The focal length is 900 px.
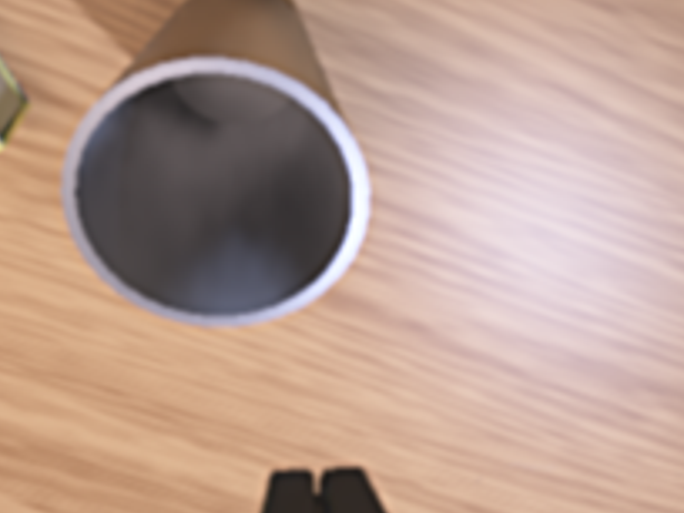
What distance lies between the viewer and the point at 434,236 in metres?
0.319

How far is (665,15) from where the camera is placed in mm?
280

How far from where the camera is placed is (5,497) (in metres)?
0.379

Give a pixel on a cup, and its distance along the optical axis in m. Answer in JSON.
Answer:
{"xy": [219, 169], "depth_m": 0.266}

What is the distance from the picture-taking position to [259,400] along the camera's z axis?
0.356 metres

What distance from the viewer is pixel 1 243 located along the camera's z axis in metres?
0.311

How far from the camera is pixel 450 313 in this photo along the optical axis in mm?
337

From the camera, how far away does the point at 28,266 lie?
0.317m
